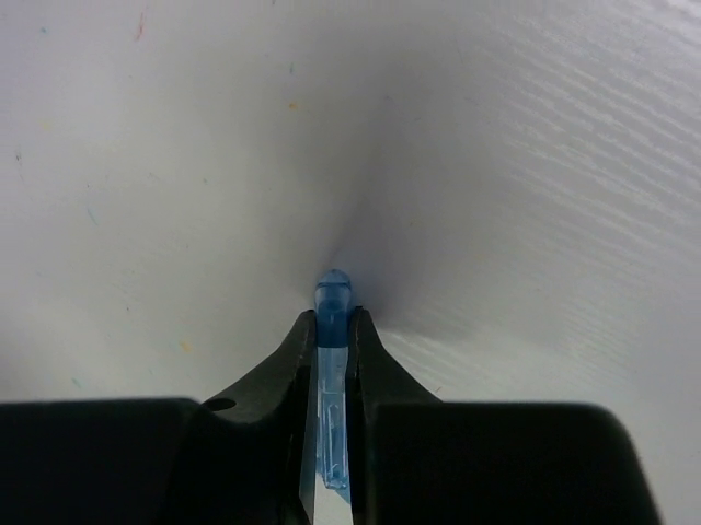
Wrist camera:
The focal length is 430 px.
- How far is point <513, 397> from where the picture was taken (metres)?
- 0.149 m
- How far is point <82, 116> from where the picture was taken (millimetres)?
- 149 mm
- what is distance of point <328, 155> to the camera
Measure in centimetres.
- 12.9 cm
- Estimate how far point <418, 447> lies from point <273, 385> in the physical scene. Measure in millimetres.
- 57 mm
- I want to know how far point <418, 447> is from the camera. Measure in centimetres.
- 3.1 cm
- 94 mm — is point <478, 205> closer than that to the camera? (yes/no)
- No
